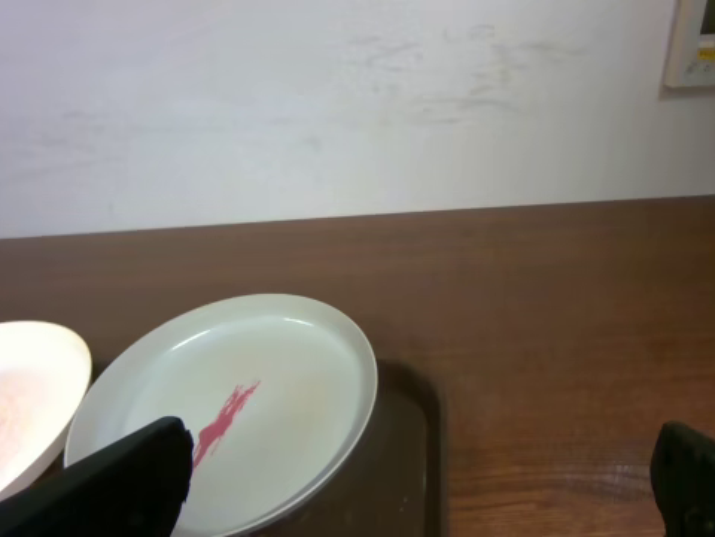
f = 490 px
I need the offset from my fingertips to the large dark brown glossy tray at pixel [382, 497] along my own left/right, up/down and forward/back axes. Reply in plain English.
2.1 cm left, 16.1 cm down and 12.2 cm forward, relative to the hand.
How far are you from the small round white plate at pixel [255, 366]? Measure from the fingertips. Reply in plain English.
approx 28.3 cm
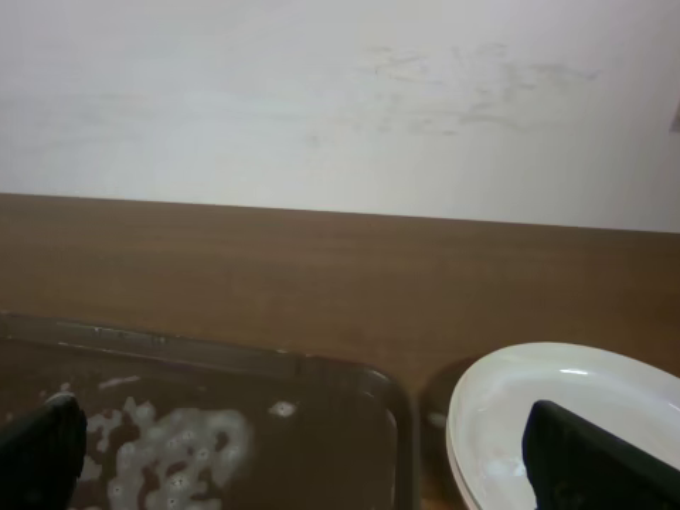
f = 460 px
I need the offset from my fingertips to the large dark brown glossy tray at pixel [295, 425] along my own left/right, up/down and forward/back axes. Reply in plain English.
0.5 cm left, 16.2 cm down and 16.1 cm forward, relative to the hand.
How far are you from the white plate at pixel [619, 391]? Measure from the fingertips. Reply in plain English.
approx 31.8 cm
